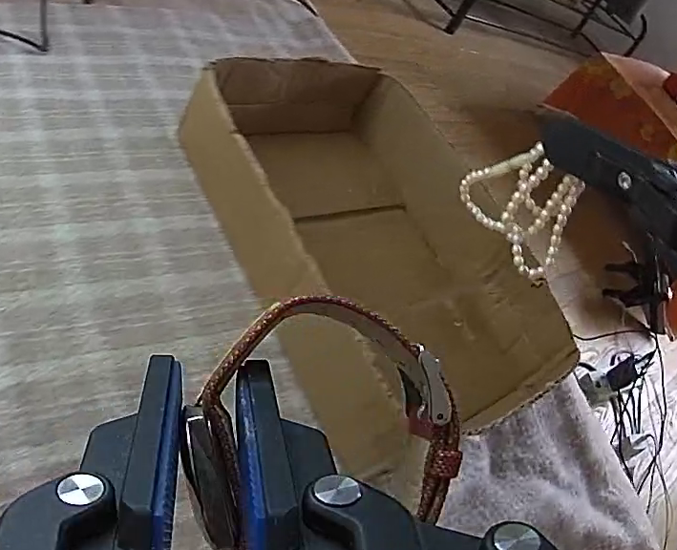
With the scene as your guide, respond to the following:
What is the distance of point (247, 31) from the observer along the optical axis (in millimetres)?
507

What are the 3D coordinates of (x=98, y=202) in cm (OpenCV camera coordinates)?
(-13.6, -4.1, 31.4)

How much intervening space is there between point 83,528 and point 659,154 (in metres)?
1.684

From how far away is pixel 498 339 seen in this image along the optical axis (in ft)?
1.315

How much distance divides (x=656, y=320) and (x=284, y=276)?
1.252 meters

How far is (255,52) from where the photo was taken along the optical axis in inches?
19.37

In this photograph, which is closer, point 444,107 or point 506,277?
point 506,277

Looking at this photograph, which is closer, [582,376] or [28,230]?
[28,230]

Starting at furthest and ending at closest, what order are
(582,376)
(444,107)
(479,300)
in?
(444,107), (582,376), (479,300)

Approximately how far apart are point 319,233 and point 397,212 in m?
0.080

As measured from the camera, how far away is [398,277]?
15.54 inches

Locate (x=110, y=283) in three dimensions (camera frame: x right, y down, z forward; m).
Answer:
(-0.117, 0.005, 0.288)

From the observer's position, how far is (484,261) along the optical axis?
40.7 centimetres

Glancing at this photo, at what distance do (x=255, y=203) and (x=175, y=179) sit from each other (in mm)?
80

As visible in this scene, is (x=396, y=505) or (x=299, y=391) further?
(x=299, y=391)

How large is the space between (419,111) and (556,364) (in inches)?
8.06

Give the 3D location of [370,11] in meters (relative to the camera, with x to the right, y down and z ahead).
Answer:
(0.115, -0.740, 1.569)

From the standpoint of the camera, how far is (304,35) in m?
0.541

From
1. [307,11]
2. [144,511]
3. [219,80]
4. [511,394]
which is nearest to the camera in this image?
[144,511]

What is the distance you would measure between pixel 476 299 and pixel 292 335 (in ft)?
0.529

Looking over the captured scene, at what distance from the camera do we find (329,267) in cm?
36.9

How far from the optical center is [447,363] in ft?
1.208

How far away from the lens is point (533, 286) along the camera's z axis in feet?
1.252
